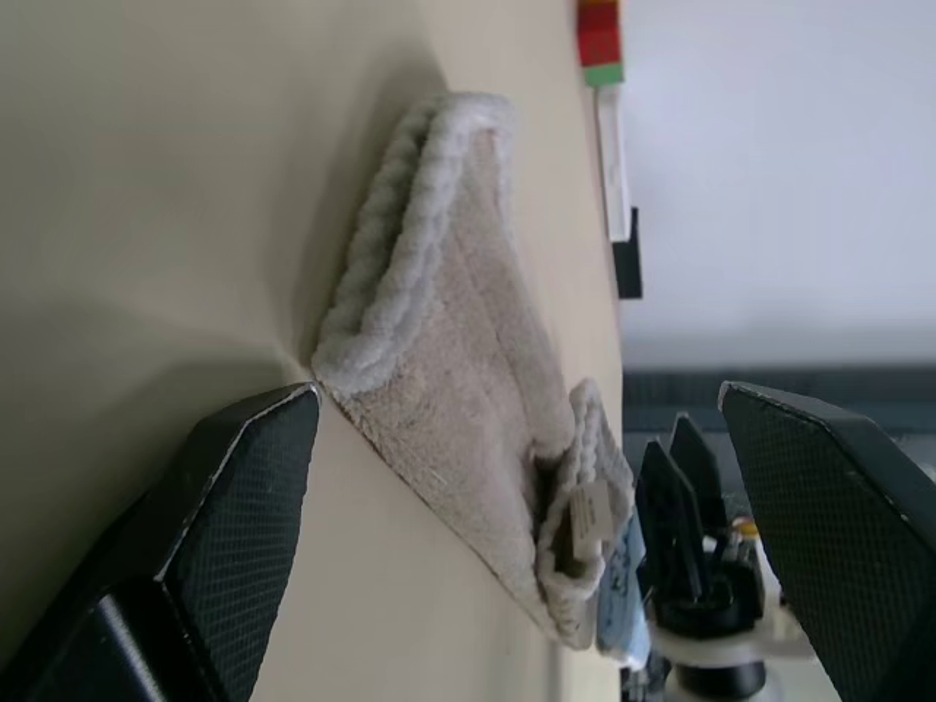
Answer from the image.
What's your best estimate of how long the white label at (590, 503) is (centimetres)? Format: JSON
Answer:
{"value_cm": 3.0}
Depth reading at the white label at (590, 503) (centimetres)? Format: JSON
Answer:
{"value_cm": 24.1}
